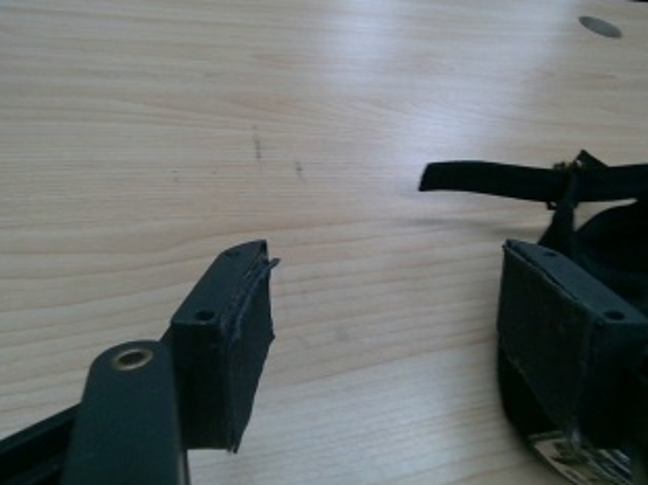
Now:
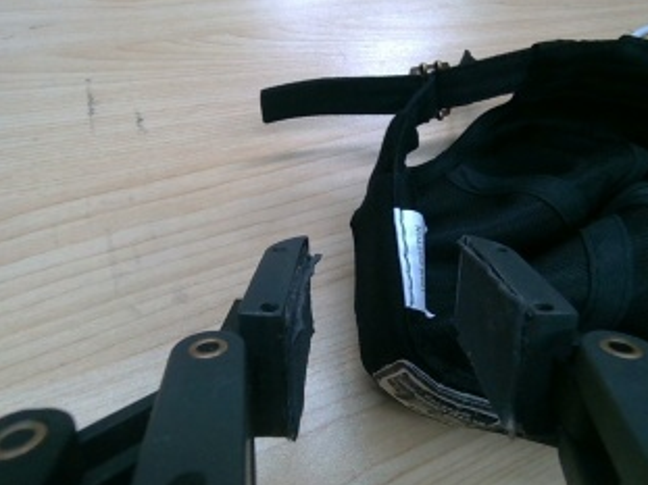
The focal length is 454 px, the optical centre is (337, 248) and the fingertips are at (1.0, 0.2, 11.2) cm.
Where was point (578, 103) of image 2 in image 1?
out of view
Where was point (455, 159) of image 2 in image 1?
[575, 246]
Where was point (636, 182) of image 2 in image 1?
out of view
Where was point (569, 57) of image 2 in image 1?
out of view
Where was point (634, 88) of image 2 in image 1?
out of view
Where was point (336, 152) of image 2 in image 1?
[469, 225]
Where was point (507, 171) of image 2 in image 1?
[631, 267]
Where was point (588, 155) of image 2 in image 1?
out of view
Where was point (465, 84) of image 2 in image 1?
[600, 184]
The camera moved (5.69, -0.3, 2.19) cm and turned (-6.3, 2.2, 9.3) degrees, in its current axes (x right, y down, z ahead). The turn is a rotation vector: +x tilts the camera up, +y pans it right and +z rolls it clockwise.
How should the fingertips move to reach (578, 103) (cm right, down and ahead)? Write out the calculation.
Same point in image 1: out of view, so can't triangulate
Estimated depth ≈ 21.2 cm
Right of the camera = (x - centre x) · depth / focal length = (578 - 337) · 21.2 / 454 = 11.3 cm
Down from the camera = (y - centre y) · depth / focal length = (103 - 248) · 21.2 / 454 = -6.8 cm
From the fingertips = (right, down, depth) - fingertips = (11.3, -6.8, 21.2) - (1.0, 0.2, 11.2) = (10.3, -7.0, 10.0) cm
Between the fingers? no
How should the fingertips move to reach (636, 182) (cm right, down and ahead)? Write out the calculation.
Same point in image 1: out of view, so can't triangulate
Estimated depth ≈ 20.0 cm
Right of the camera = (x - centre x) · depth / focal length = (636 - 337) · 20.0 / 454 = 13.2 cm
Down from the camera = (y - centre y) · depth / focal length = (182 - 248) · 20.0 / 454 = -2.9 cm
From the fingertips = (right, down, depth) - fingertips = (13.2, -2.9, 20.0) - (1.0, 0.2, 11.2) = (12.2, -3.1, 8.8) cm
Between the fingers? no
